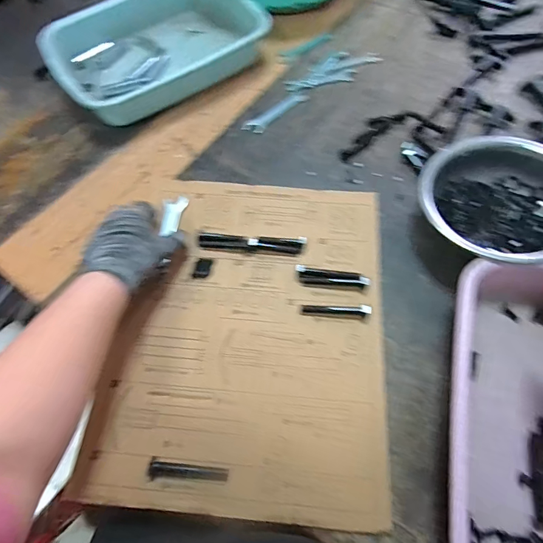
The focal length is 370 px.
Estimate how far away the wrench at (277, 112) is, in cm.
57.1
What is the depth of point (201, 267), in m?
0.45
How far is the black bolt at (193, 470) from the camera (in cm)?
35.1
